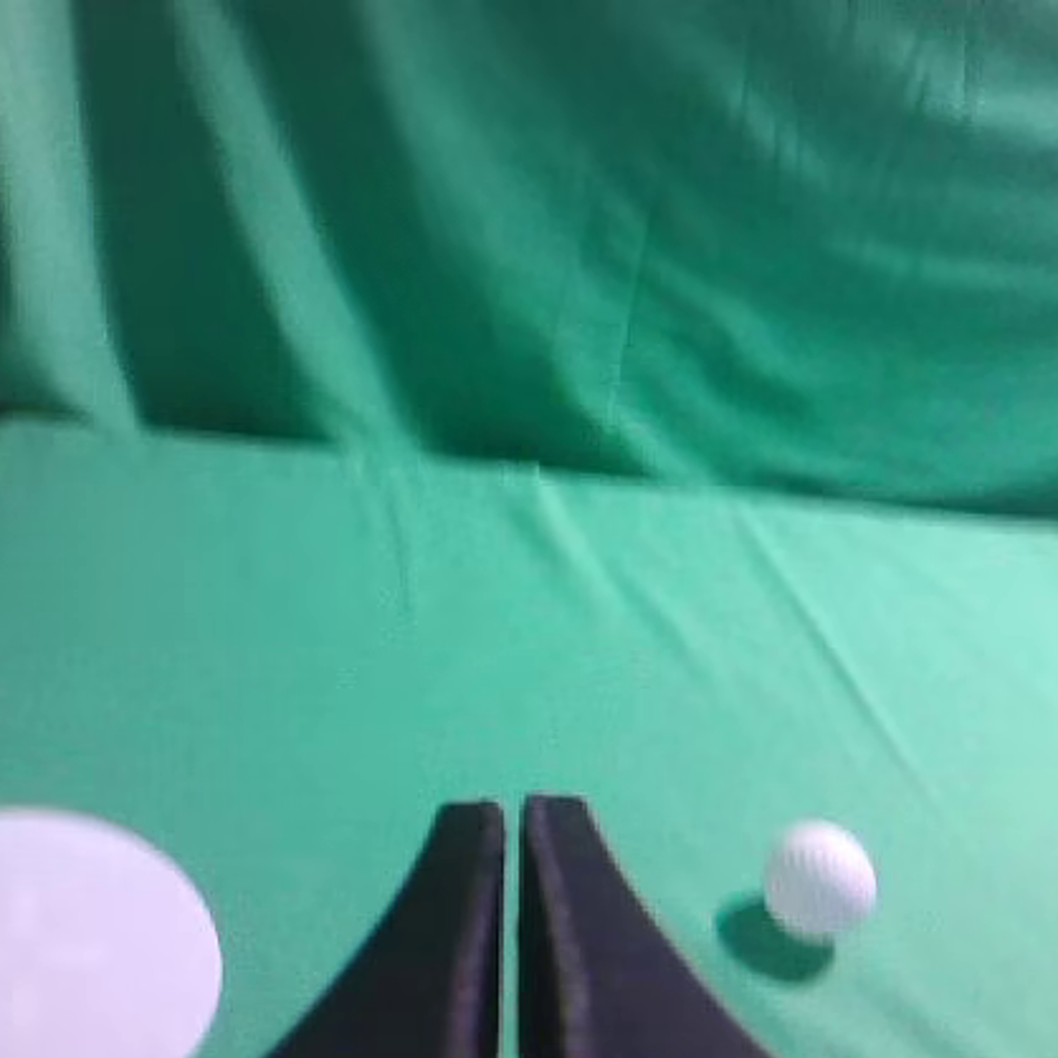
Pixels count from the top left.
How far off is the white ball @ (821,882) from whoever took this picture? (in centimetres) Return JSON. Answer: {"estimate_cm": 43.8}
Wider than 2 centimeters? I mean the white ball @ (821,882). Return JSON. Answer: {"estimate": true}
